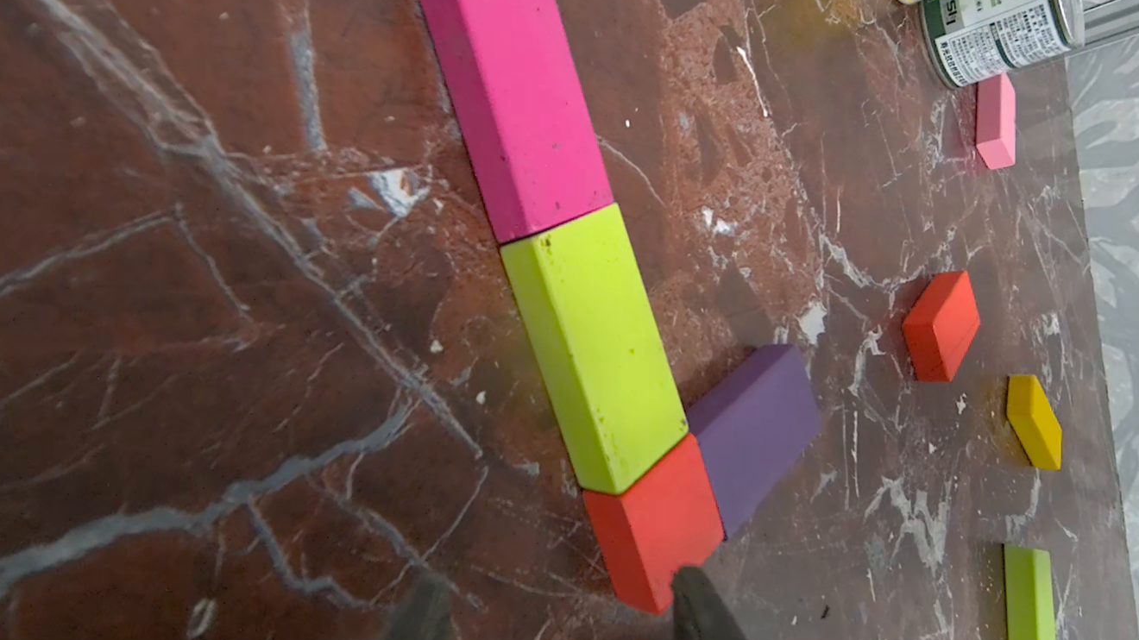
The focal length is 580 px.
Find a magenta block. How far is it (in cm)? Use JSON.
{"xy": [517, 86], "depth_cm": 12.9}
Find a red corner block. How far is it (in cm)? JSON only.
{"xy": [652, 516], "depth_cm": 14.0}
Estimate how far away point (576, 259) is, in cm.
13.4
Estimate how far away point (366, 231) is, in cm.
11.9
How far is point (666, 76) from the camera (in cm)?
18.8
